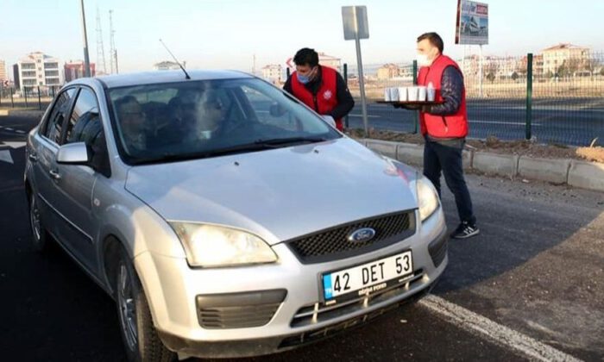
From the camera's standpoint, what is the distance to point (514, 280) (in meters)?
4.35

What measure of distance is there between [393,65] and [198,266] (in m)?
11.5

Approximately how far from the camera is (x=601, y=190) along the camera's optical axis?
700cm

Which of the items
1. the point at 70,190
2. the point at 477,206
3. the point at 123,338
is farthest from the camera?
the point at 477,206

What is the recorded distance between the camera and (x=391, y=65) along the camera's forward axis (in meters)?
13.7

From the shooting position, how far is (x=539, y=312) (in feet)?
12.4

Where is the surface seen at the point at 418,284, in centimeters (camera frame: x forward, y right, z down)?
(319, 60, 54)

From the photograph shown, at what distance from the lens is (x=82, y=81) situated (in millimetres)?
4641

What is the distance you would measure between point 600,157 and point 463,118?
311 centimetres

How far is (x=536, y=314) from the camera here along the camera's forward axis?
3764 millimetres

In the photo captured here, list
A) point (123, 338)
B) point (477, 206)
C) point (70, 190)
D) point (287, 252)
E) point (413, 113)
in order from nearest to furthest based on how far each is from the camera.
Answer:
point (287, 252)
point (123, 338)
point (70, 190)
point (477, 206)
point (413, 113)

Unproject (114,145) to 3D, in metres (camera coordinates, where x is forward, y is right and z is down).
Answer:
(3.65, -1.12, -0.21)

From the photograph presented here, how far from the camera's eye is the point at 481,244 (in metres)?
5.21

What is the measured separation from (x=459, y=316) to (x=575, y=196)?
3.79 metres

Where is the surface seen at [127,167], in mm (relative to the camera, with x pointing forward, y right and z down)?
(3447, -981, -75)

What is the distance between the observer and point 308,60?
6.00 metres

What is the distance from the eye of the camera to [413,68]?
40.9 feet

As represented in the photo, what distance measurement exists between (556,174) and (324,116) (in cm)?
401

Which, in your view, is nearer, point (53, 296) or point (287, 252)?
point (287, 252)

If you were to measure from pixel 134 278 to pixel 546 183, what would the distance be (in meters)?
5.93

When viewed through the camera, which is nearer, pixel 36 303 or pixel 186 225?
pixel 186 225

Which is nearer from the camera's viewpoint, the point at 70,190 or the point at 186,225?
the point at 186,225

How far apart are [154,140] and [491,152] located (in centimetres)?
611
